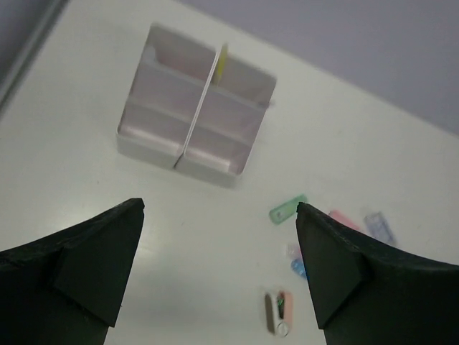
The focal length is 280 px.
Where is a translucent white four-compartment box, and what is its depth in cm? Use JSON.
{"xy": [188, 125], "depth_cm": 40.2}
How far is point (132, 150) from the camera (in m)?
0.41
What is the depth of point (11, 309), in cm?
6.3
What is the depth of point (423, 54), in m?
0.56
